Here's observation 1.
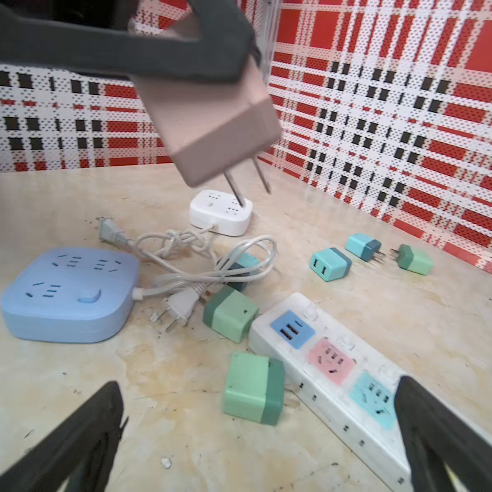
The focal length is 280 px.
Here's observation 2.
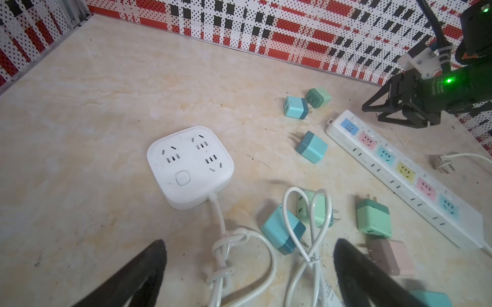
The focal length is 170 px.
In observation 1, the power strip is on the right.
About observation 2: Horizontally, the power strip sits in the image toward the right.
